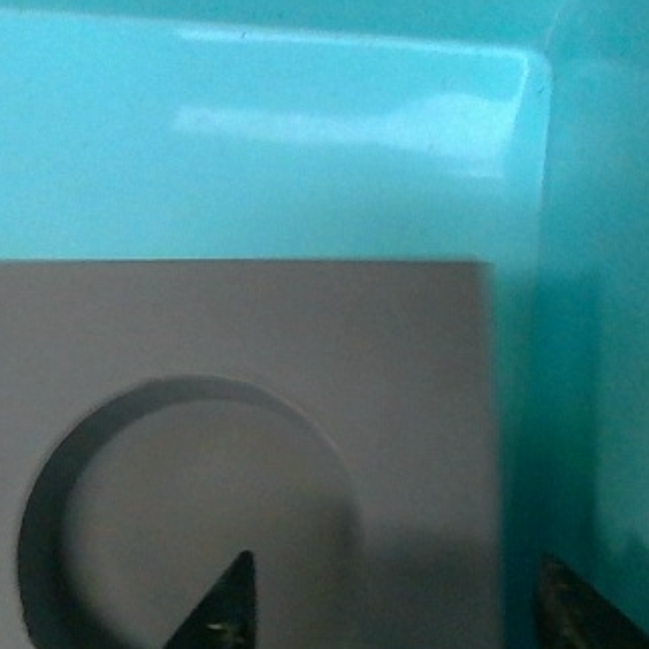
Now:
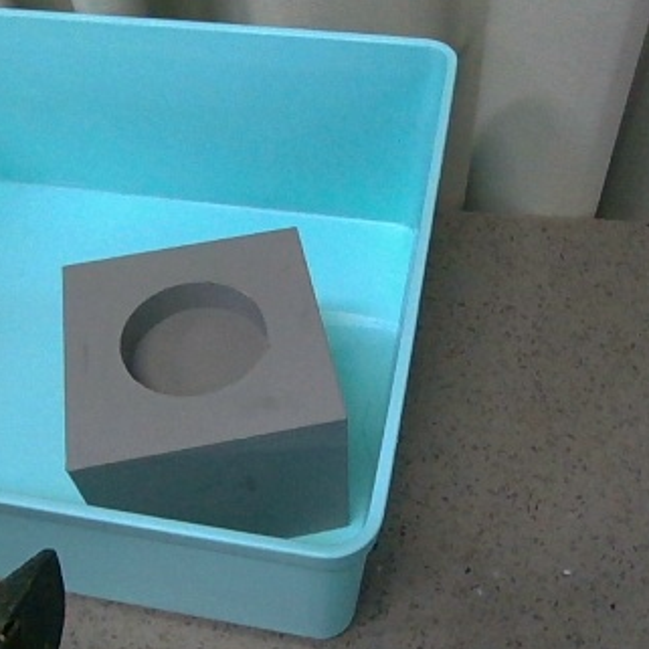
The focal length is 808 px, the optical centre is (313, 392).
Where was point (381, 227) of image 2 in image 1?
[489, 58]
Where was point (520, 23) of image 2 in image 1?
out of view
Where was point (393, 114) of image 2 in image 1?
out of view
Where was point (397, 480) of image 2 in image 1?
hidden
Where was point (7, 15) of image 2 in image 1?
out of view
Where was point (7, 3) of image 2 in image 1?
out of view
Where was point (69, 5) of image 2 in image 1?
out of view
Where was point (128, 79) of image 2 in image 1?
out of view
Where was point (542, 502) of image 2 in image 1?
out of view
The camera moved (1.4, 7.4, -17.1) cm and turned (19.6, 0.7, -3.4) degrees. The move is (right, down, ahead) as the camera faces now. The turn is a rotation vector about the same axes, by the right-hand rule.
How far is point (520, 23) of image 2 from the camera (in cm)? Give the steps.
In image 1: out of view, so can't triangulate
Depth by eye: about 35.1 cm
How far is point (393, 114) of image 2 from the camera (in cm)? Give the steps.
In image 1: out of view, so can't triangulate
Depth by eye: about 36.7 cm
